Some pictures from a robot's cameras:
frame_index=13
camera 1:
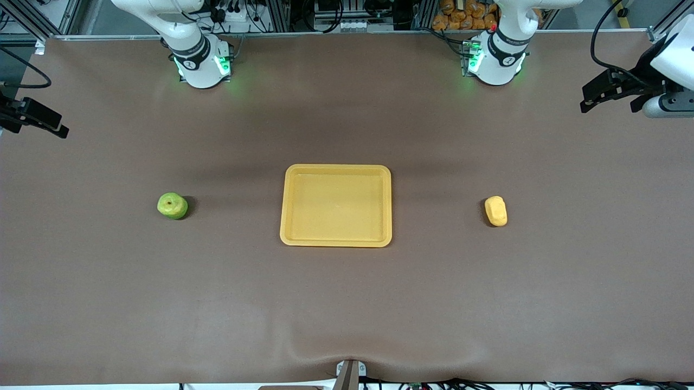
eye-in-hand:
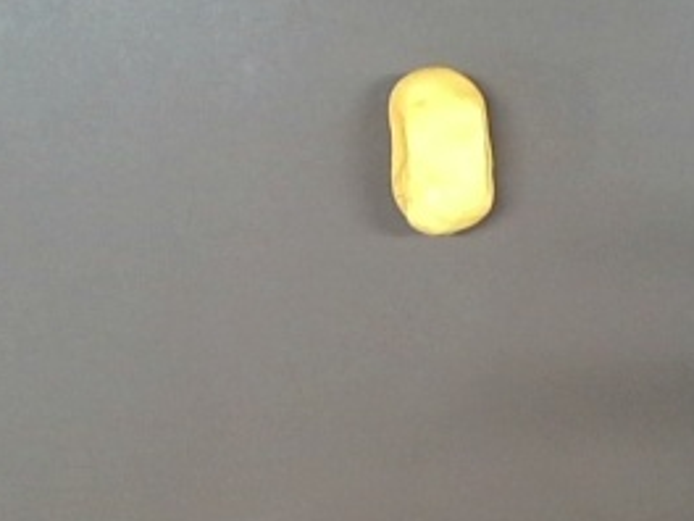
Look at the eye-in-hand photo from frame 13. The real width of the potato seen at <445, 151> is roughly 0.056 m.
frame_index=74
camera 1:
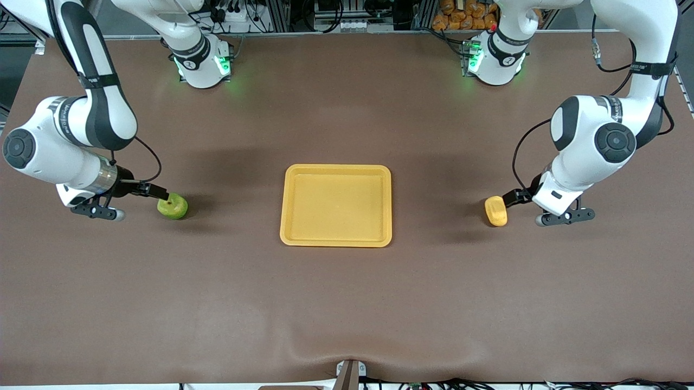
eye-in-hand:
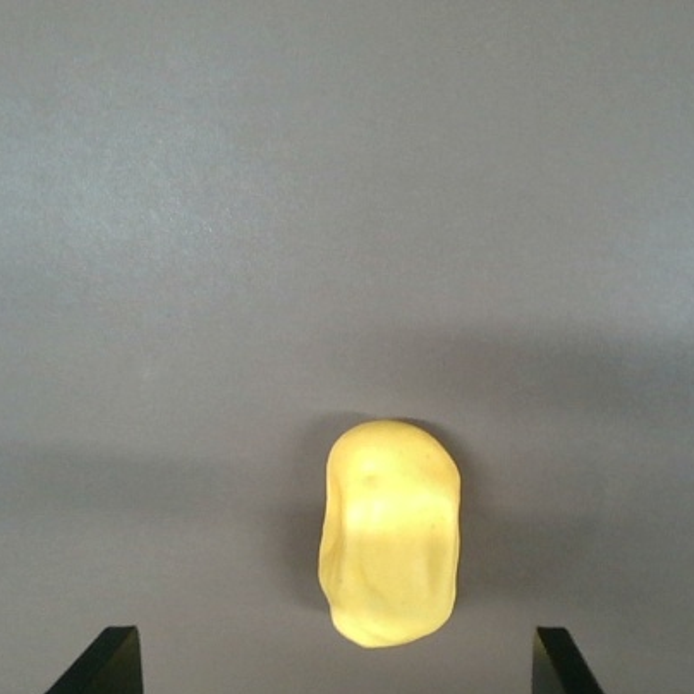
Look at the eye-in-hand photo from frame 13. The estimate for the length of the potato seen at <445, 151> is 0.092 m.
